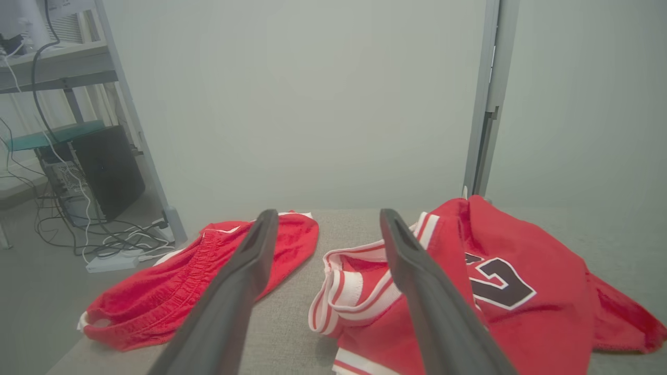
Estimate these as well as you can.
Is the dark computer tower narrow enough for a parallel gripper with a 10in stroke?
(A) No
(B) Yes
=> (A) No
quick one: in the image, would the dark computer tower go down or up to get to the red garment @ (147,305)?
(A) down
(B) up
=> (A) down
Relative to where the red garment @ (147,305) is, is the dark computer tower farther from the lens or closer to it?
(A) farther
(B) closer
=> (A) farther
